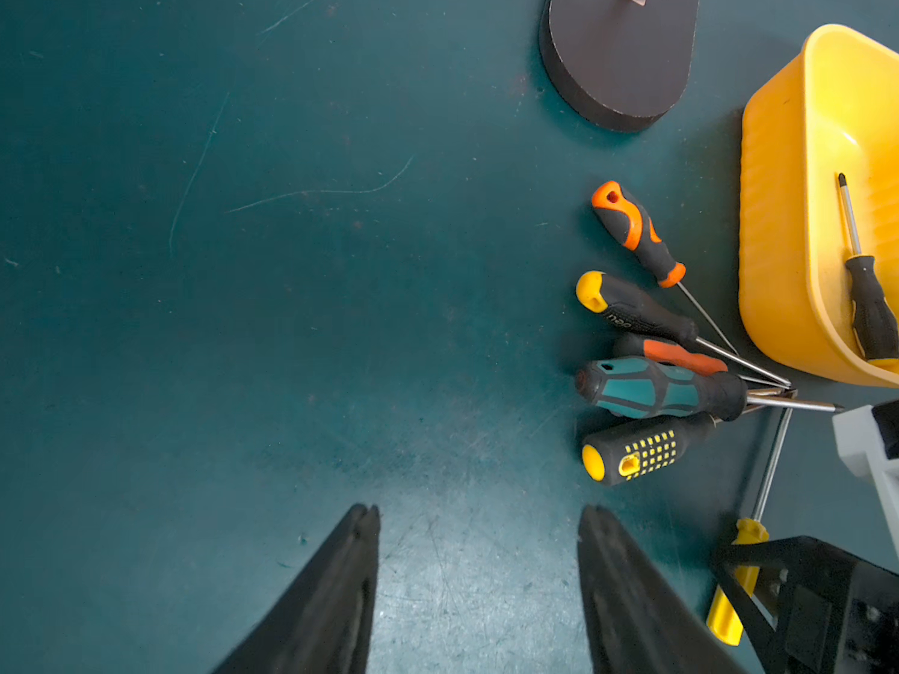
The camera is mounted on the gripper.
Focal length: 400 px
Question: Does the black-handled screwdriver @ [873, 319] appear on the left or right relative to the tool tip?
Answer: right

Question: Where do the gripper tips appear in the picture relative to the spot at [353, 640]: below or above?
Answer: above

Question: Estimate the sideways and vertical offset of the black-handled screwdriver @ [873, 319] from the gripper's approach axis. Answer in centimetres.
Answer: right by 30.1; down by 6.1

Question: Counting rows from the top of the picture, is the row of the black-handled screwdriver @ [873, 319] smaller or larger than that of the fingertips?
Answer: smaller

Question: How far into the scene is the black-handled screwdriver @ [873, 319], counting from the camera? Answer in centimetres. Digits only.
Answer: 31.0

